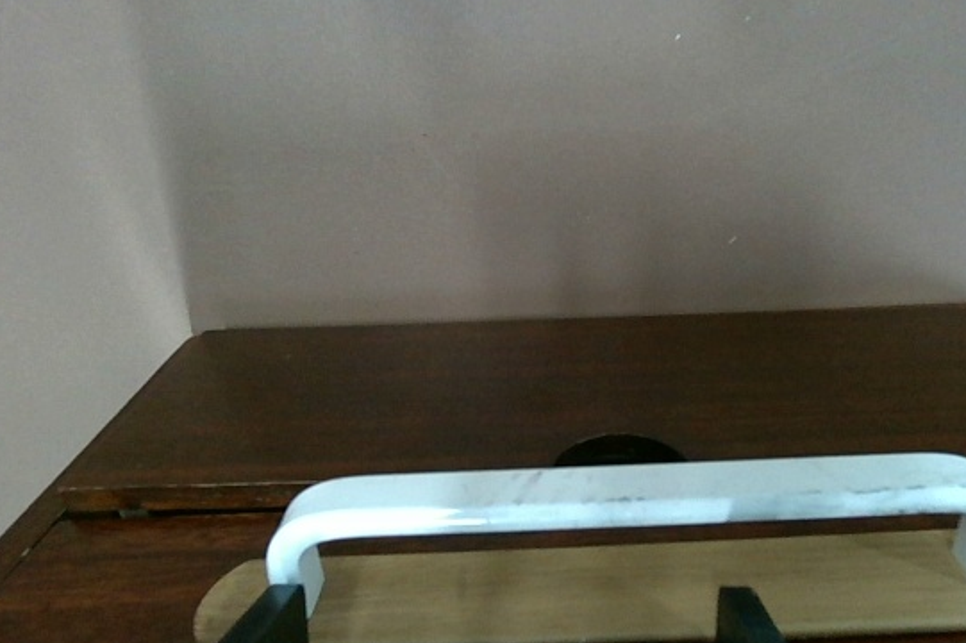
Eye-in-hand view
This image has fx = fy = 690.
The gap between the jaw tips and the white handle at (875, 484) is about 88mm.
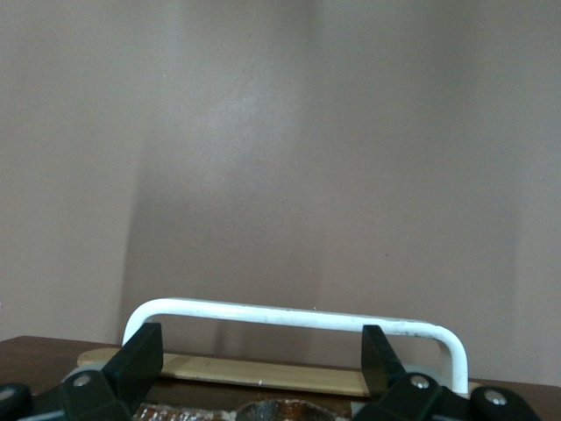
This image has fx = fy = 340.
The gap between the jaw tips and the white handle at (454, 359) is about 99mm.
